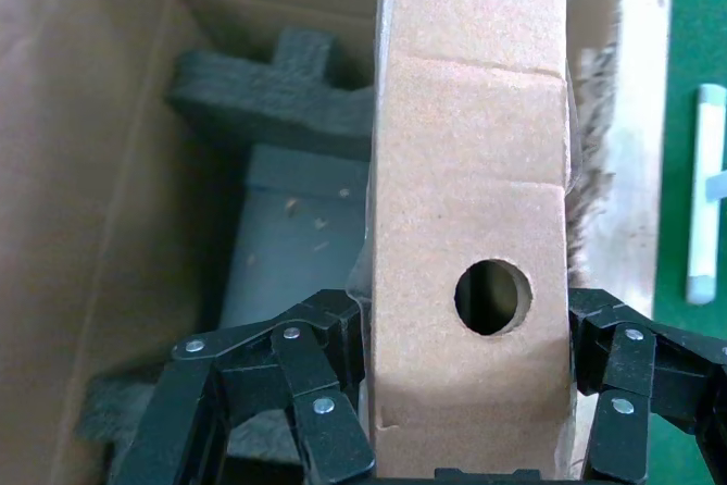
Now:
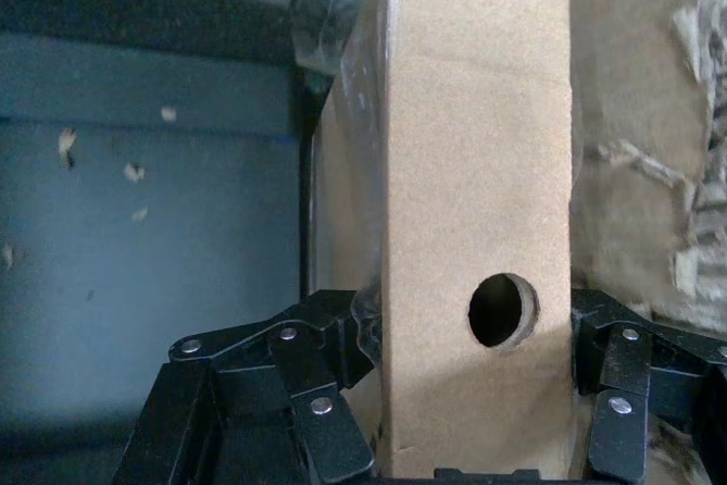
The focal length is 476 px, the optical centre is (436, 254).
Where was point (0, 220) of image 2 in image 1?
[247, 242]
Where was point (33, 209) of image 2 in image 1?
[263, 239]
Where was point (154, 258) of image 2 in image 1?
[319, 277]
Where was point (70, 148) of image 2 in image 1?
[292, 205]
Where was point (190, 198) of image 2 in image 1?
[346, 244]
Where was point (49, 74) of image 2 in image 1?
[288, 166]
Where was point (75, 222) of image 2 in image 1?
[282, 249]
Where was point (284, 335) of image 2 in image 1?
on the gripper
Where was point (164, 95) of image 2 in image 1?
[345, 181]
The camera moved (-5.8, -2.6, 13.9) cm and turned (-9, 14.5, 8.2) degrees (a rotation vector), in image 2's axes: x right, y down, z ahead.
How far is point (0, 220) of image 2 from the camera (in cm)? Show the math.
Same point in image 1: (247, 242)
Lens distortion: small
With the camera's turn undone = (247, 242) rotated by (9, -14.5, -8.2) degrees = (79, 200)
Shift in x = 79 - 0 = 79 px
Pixels from centre = 79 - 436 = -357 px
Depth = (focal length * move right - pixels from centre * move ahead) / shift = (476 * (-5.8) - (-357) * 13.9) / 79 = (-2760.8 - (-4962.3)) / 79 = 2201.5 / 79 = 27.9 cm
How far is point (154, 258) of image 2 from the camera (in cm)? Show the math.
Same point in image 1: (319, 277)
Lens distortion: small
With the camera's turn undone = (319, 277) rotated by (9, -14.5, -8.2) degrees = (179, 228)
Shift in y = 228 - 258 = -30 px
Pixels from centre = 228 - 254 = -26 px
Depth = (focal length * move down - pixels from centre * move ahead) / shift = (476 * (-2.6) - (-26) * 13.9) / (-30) = (-1237.6 - (-361.4)) / (-30) = -876.2 / (-30) = 29.2 cm
